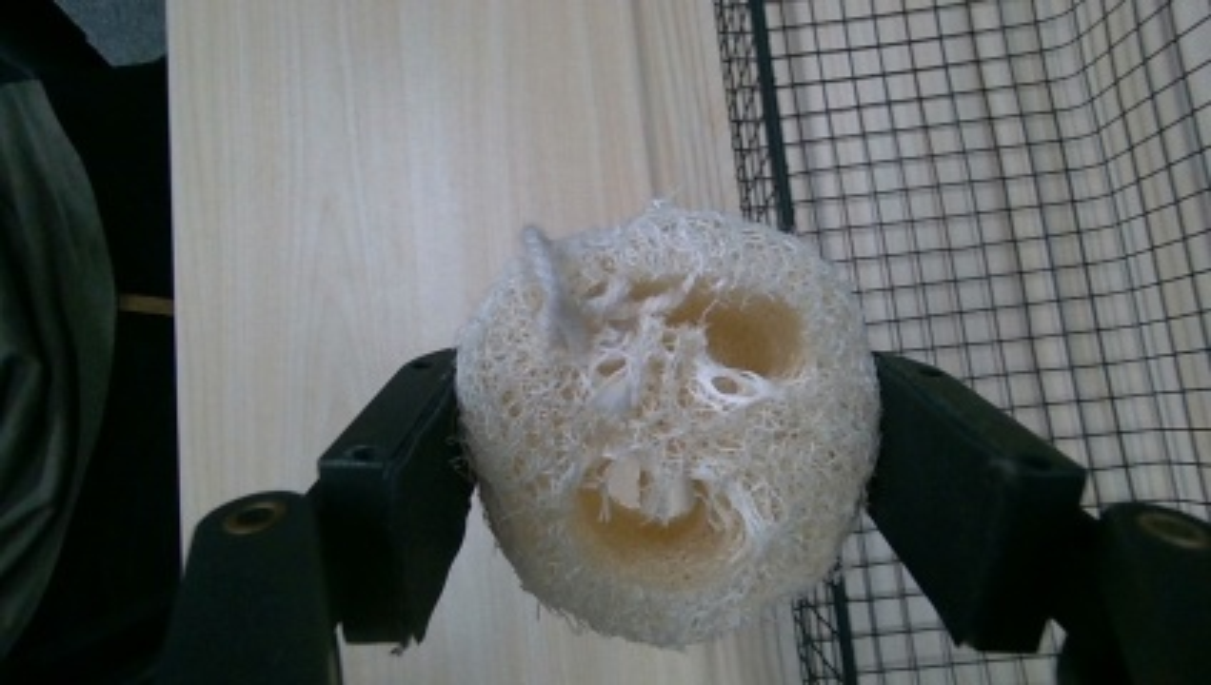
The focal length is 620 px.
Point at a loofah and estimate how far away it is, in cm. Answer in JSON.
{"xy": [669, 386], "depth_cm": 7.8}
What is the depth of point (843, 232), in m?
0.252
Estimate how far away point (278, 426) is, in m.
0.256
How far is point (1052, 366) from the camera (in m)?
0.241
